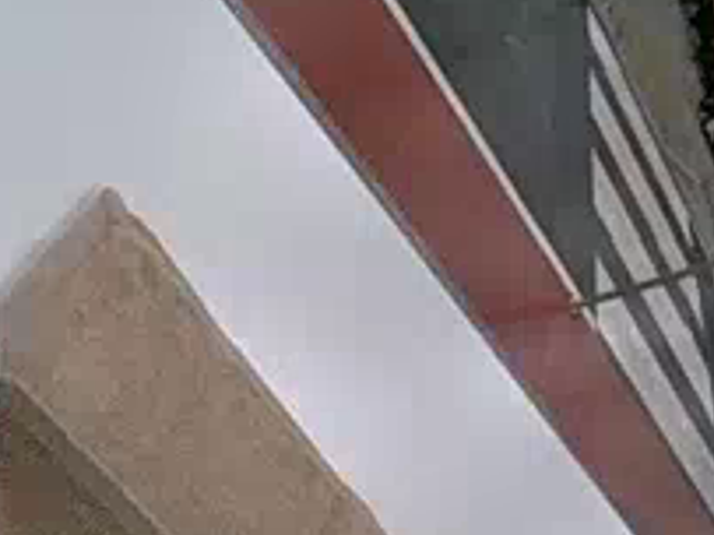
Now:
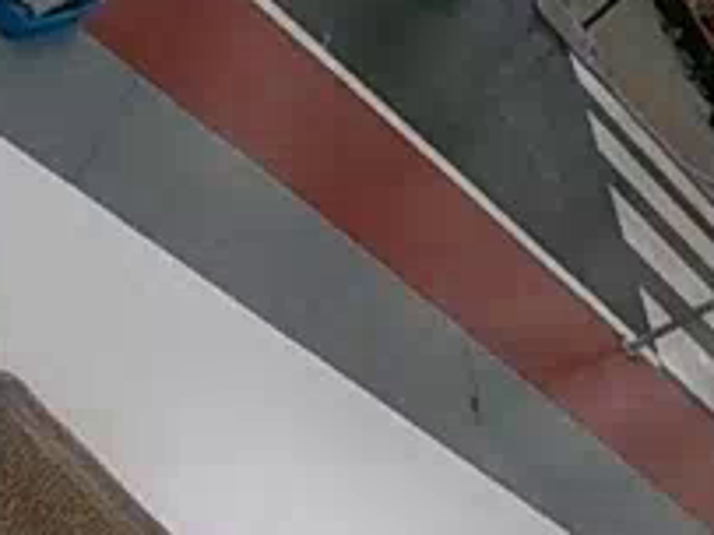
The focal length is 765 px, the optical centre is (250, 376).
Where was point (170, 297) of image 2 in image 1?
[318, 169]
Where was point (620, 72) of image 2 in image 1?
[629, 37]
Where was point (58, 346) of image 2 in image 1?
[256, 187]
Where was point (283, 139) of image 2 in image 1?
[309, 33]
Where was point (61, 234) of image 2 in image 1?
[259, 104]
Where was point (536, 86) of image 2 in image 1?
[549, 33]
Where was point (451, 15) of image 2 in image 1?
out of view
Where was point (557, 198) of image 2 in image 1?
[543, 150]
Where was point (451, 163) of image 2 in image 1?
[456, 93]
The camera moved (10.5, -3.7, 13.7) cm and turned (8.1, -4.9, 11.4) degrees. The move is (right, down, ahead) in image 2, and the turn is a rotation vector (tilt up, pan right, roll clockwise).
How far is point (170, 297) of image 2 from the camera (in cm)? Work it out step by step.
Same point in image 1: (318, 169)
Lens distortion: small
With the camera's turn undone = (318, 169) rotated by (-8.1, 4.9, -11.4) degrees = (350, 264)
Disparity in x = 350 - 170 = 180 px
Pixels from centre = 350 - 250 = 100 px
Depth = (focal length · move right - pixels from centre · move ahead) / disparity = (765 · 10.5 - 100 · 13.7) / 180 = (8032.5 - 1370) / 180 = 6662.5 / 180 = 37.0 cm
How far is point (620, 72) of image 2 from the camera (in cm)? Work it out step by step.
Same point in image 1: (629, 37)
Lens distortion: small
With the camera's turn undone = (629, 37) rotated by (-8.1, 4.9, -11.4) degrees = (624, 76)
Disparity in x = 624 - 620 = 4 px, too small to triangulate
Depth ≈ 661.6 cm
